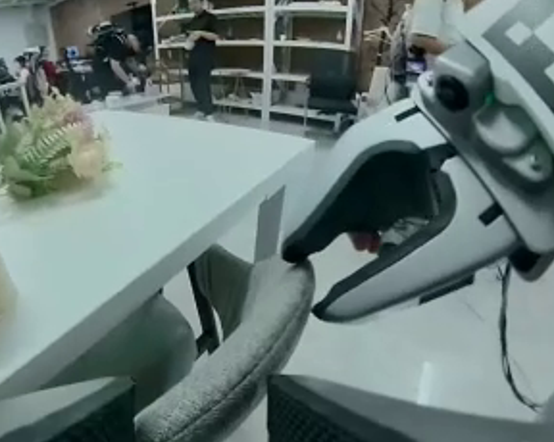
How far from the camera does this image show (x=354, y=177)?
0.166 m

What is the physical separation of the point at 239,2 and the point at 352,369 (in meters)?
4.461

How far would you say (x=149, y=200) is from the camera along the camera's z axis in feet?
0.920

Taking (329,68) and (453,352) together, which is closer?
(453,352)

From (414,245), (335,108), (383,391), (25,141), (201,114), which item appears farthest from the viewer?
(201,114)

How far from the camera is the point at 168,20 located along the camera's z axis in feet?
12.404

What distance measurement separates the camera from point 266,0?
124.26 inches

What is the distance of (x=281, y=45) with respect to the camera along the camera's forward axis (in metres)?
3.410

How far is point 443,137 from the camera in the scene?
0.470ft

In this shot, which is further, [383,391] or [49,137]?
[383,391]

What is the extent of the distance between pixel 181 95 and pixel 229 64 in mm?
872

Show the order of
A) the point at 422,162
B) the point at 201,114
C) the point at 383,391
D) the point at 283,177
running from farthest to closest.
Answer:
the point at 201,114
the point at 383,391
the point at 283,177
the point at 422,162

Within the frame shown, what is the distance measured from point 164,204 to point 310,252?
0.170 m

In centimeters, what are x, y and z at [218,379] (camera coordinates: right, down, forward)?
(-1.9, 5.8, 9.6)

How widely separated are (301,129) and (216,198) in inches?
134.70

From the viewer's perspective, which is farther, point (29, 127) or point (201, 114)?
point (201, 114)

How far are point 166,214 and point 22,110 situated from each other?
5435 mm

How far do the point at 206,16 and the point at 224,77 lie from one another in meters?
1.050

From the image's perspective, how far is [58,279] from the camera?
17.0 cm

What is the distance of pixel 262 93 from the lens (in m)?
3.830

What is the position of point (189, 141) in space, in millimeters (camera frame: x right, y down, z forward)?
(-141, -136, 459)

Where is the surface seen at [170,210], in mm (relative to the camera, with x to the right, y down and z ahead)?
(-103, -11, 269)

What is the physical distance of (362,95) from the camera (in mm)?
3327
